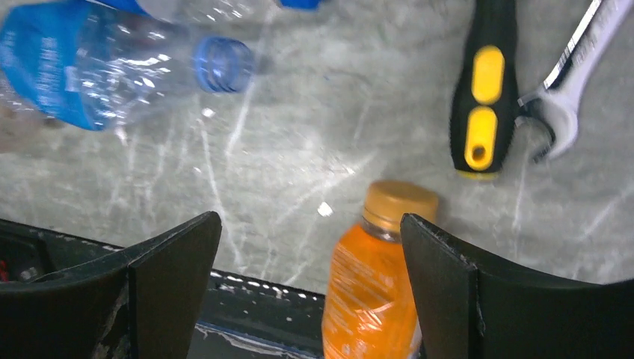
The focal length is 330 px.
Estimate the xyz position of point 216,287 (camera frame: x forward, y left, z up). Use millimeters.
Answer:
(284, 94, -96)

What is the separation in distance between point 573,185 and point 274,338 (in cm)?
24.9

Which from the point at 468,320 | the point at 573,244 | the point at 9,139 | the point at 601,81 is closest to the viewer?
the point at 468,320

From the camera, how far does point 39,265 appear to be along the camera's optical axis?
34.6cm

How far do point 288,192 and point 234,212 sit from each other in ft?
0.168

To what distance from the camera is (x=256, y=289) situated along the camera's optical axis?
26.9 centimetres

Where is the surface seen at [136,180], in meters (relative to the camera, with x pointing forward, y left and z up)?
(0.271, 0.157, -0.002)

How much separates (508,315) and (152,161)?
264 millimetres

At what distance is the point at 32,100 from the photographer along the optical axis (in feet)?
0.691

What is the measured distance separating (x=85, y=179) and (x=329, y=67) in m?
0.249

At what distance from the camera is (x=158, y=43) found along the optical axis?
0.635 feet

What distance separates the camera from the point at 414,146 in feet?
0.628

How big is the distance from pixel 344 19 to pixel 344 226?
0.130m

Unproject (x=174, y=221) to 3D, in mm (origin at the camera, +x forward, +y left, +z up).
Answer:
(273, 125, -37)

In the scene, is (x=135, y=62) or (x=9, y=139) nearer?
(x=135, y=62)

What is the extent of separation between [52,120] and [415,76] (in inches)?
11.87

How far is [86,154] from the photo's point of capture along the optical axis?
279mm

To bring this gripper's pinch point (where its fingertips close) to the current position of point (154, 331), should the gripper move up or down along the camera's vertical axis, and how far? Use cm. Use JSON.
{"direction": "down", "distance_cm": 2.5}

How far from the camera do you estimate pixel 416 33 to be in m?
0.171

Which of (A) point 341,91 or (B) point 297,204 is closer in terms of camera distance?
(A) point 341,91

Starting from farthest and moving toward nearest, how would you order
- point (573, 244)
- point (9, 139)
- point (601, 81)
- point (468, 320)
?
point (9, 139)
point (573, 244)
point (601, 81)
point (468, 320)

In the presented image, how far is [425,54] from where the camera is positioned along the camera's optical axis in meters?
0.173

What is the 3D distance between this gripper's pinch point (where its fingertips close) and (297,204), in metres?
0.081

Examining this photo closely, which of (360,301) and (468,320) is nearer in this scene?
(468,320)

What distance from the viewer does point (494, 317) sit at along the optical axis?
0.225 ft

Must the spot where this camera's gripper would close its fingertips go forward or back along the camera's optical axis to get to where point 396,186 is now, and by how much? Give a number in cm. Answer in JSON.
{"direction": "forward", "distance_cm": 3.9}

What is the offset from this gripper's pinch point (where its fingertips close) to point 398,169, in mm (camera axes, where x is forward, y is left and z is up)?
(50, -52, 24)
